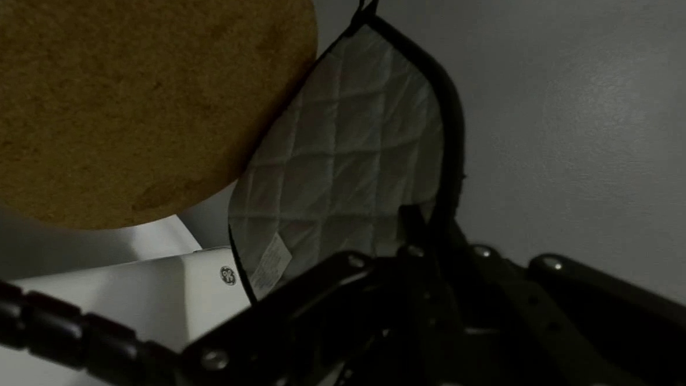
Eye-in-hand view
Input: Can you see whether pixel column 640, row 251 or pixel column 487, row 62 is farther from the camera? Answer in a sentence.
Output: Pixel column 487, row 62 is further.
Input: Can you see whether pixel column 653, row 173 or pixel column 455, row 59 is farther from the camera? Answer in a sentence.
Output: Pixel column 455, row 59 is further.
Input: Can you see whether pixel column 572, row 33 or pixel column 559, row 268 is farther from the camera? Answer in a sentence.
Output: Pixel column 572, row 33 is further.
Input: Guess how far pixel column 478, row 153 is from the lens. Give it in centimeters. Answer in a sentence.
Output: It's about 34.3 cm away.
Input: Tell me the distance between pixel column 455, row 59 and pixel column 653, row 173. Give it in centimeters. Tell me briefly.
Output: Roughly 16.4 cm.
Input: How far would I have to move to get from pixel column 478, row 153 to pixel column 487, row 62 in a straight line? Give it in centimeters. Tell me briefly.
Output: 7.3 cm
Input: Please give distance of pixel column 559, row 268 from pixel column 572, row 33. Give it in centimeters. Answer in a sentence.
Output: The distance is about 25.8 cm.
